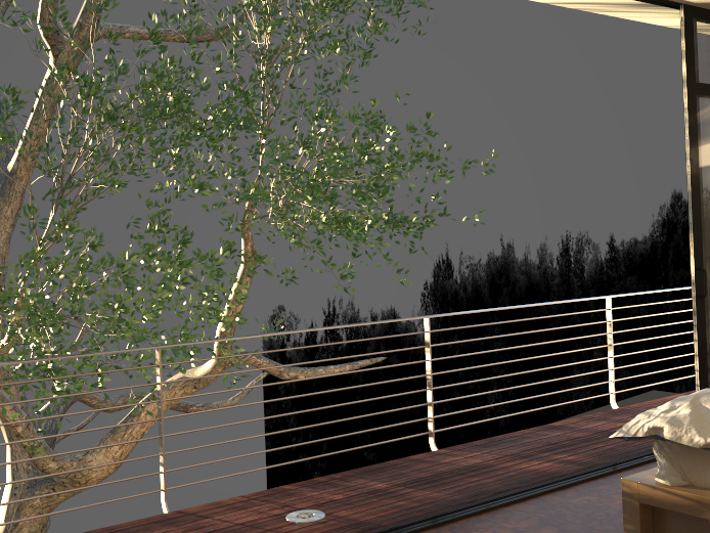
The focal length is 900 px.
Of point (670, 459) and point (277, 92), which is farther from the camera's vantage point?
point (277, 92)

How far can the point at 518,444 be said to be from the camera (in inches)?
207

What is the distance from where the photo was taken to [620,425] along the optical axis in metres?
5.64

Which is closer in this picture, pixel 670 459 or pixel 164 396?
pixel 670 459

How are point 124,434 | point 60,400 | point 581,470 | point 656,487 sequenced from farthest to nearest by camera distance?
point 60,400 > point 124,434 > point 581,470 > point 656,487

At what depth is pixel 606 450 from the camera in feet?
16.4

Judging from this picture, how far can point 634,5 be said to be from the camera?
17.0ft

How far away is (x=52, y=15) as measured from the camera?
6747 millimetres

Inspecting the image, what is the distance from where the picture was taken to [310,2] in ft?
25.4

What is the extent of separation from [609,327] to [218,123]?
12.5ft

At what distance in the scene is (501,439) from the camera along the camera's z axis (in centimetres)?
540

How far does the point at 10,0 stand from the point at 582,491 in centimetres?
1236

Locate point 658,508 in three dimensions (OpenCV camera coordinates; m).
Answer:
(1.17, 0.93, 3.47)

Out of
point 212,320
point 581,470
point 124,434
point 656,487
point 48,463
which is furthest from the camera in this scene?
point 124,434

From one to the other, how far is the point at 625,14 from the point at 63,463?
26.4 ft

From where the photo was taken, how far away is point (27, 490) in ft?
37.5

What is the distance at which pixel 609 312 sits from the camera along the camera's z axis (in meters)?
6.22

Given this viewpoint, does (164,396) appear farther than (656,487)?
Yes

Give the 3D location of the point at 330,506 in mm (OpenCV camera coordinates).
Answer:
(-110, 1102, 4205)

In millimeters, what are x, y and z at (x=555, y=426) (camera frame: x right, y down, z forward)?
(1259, 1003, 5691)

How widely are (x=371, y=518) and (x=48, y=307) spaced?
307 cm

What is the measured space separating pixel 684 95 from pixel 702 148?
12.8 inches

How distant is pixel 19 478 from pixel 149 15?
21.2ft
